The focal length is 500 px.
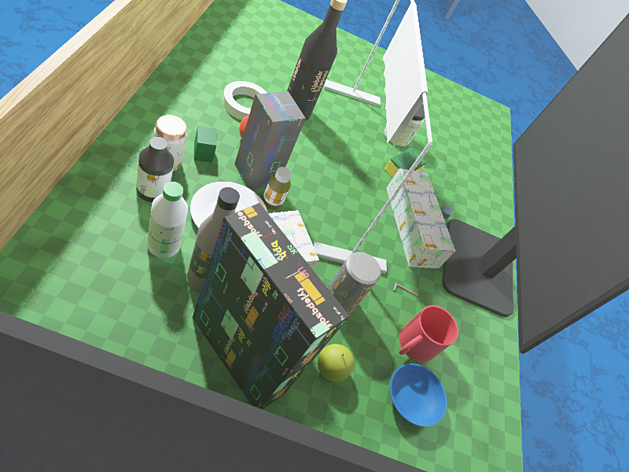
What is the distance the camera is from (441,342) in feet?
3.12

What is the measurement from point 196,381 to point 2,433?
0.37 m

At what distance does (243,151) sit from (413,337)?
497mm

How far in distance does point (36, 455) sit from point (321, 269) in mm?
629

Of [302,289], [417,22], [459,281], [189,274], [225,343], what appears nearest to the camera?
[302,289]

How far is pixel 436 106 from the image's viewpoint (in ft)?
4.83

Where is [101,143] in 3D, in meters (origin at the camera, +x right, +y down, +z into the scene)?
(-0.420, -0.182, 0.991)

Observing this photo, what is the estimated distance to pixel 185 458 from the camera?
69.7 centimetres

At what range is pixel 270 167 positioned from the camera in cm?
101.6

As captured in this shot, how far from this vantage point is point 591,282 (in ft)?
2.43

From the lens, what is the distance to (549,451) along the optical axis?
178.1cm

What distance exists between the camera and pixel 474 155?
1.39 m

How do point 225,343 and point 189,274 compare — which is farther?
point 189,274

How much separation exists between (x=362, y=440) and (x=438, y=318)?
26.9cm

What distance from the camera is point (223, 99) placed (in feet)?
3.82

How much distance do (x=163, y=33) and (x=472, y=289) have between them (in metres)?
0.89

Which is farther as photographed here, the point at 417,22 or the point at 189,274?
the point at 417,22

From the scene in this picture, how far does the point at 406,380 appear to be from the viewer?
0.90 metres

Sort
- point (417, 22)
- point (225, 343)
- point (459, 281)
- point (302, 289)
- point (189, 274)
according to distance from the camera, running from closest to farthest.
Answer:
point (302, 289) < point (225, 343) < point (189, 274) < point (417, 22) < point (459, 281)

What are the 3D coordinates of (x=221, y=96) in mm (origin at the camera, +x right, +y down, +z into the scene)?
(-220, -330, 1188)

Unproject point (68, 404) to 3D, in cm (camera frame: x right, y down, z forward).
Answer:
(-31.5, 21.5, 64.1)

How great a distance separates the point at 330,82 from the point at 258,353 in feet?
2.87
